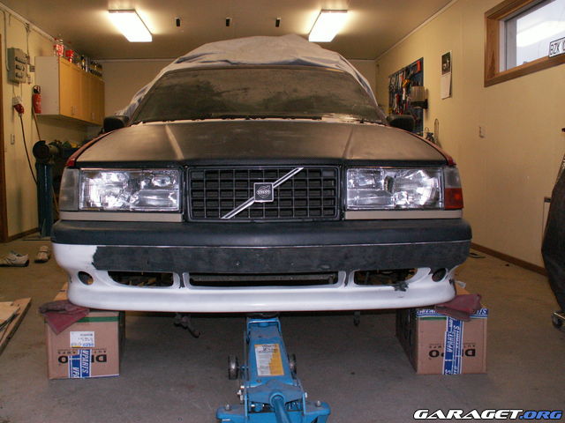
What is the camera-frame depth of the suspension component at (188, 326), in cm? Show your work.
Edge pixels: (173, 318), (200, 333)
Actual size across the line of sight ≈ 13.5 cm
Apparent size = √((200 - 173)² + (333 - 318)²) = 31 px
Focal length ≈ 570 px
Depth = focal length · actual size / apparent size = 570 · 13.5 / 31 = 248.2 cm
